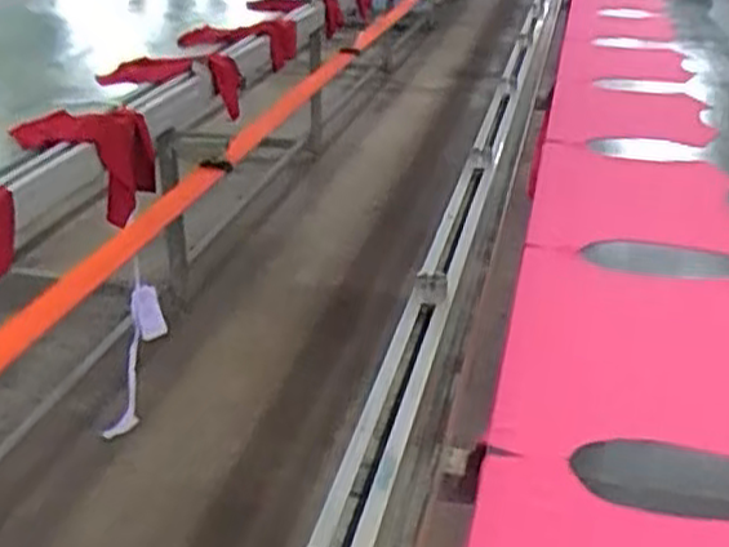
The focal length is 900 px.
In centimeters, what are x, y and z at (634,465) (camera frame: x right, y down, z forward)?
(24.7, 17.6, 82.8)

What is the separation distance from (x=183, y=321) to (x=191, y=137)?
26.63 inches

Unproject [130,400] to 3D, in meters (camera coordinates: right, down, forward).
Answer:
(-0.582, 0.317, 2.259)

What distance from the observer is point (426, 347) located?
1041mm

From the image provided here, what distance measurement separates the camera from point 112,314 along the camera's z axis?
101.87 inches

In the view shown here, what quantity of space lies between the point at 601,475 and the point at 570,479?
2.9cm

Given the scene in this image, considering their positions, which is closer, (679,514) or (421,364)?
(679,514)

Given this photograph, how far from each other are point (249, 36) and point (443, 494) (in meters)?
1.992

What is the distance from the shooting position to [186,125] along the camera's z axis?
2.375 m

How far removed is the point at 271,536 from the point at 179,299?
982mm

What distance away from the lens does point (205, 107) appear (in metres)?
2.260

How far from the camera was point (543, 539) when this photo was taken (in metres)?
0.854

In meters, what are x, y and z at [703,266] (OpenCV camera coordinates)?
(0.502, -0.011, 1.334)

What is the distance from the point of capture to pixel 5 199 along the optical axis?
1.394 m

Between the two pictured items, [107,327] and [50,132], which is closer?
[50,132]

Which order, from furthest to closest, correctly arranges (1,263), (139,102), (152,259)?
(152,259) → (139,102) → (1,263)

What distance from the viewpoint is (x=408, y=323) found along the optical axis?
1104mm

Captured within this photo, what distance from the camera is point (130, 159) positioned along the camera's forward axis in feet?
5.814

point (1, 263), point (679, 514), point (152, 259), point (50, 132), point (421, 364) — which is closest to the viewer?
point (679, 514)

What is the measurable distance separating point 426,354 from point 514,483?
201 mm

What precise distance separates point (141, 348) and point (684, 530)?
1.748 metres

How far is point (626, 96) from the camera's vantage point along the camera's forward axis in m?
2.543

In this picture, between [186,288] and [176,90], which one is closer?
[176,90]
